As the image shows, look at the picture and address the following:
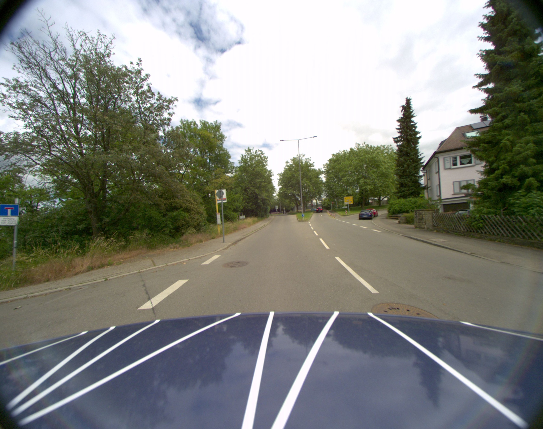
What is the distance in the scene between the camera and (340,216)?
131 feet

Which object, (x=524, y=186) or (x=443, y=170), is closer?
(x=524, y=186)

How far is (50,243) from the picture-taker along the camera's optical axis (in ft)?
25.4

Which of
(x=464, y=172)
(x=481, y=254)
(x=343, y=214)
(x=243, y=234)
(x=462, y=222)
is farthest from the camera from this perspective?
(x=343, y=214)

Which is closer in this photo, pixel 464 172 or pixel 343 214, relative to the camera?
pixel 464 172

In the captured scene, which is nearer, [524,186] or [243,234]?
[524,186]

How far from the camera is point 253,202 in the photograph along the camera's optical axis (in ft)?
117

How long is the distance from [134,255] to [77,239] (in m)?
3.81

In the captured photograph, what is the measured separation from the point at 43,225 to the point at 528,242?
18623mm

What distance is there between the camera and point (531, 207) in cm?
708

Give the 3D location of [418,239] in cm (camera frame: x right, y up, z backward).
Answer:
(753, -117, -986)

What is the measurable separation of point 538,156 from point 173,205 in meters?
17.2

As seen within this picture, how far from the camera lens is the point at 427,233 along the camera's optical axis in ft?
37.9

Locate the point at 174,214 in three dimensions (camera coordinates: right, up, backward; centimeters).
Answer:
(-533, 13, -1037)

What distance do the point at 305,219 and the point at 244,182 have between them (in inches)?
484

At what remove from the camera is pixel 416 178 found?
1026 inches

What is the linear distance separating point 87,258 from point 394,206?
2773 cm

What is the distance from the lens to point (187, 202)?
11.9 m

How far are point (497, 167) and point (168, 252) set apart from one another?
15258mm

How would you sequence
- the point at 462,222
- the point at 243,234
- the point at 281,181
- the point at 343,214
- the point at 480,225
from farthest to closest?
the point at 281,181, the point at 343,214, the point at 243,234, the point at 462,222, the point at 480,225

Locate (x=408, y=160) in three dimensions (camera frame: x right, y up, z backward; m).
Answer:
(18.66, 7.64, -26.12)

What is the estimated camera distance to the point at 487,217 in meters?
8.04

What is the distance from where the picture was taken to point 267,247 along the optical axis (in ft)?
31.9
